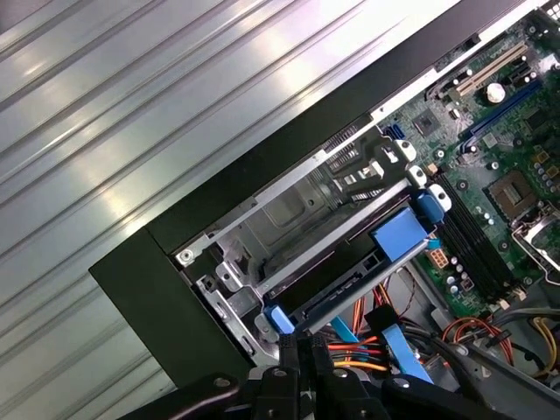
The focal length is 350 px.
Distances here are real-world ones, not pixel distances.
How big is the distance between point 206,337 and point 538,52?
0.431 metres

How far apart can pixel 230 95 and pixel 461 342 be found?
1.096 ft

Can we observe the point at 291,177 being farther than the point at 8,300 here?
No

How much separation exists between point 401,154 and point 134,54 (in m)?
0.290

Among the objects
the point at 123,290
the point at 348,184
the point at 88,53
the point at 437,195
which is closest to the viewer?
the point at 123,290

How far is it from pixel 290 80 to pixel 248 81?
0.146 feet

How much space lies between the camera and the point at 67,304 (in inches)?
13.37

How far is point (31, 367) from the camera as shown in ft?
1.101

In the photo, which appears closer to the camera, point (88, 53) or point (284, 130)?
point (284, 130)

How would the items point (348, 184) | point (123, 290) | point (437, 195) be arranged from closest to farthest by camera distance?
point (123, 290) < point (437, 195) < point (348, 184)

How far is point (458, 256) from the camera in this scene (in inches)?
13.52

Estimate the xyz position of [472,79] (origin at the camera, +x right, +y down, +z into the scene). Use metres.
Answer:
(0.192, -0.135, 0.341)

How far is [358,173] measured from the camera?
0.915ft

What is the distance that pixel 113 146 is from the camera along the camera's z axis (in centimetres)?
34.5

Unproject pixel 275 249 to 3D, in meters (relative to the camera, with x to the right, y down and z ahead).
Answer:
(-0.005, 0.035, 0.351)

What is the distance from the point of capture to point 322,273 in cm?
20.0

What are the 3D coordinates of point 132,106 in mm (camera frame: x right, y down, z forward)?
(-149, -109, 346)

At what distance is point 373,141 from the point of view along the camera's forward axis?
0.708 feet

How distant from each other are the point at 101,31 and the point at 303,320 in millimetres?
342

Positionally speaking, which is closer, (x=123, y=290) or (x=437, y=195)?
(x=123, y=290)

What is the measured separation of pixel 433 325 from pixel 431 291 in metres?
0.036

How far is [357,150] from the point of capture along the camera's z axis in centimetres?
24.8

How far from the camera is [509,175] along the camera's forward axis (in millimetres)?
353
